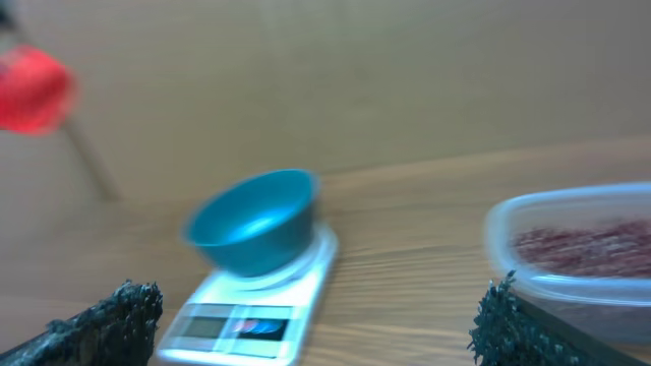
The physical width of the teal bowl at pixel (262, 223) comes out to 0.138 m.
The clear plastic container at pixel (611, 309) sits 0.214 m from the camera.
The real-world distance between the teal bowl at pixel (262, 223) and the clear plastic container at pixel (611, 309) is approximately 0.379 m.
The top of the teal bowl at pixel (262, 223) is 0.104 m above the table.
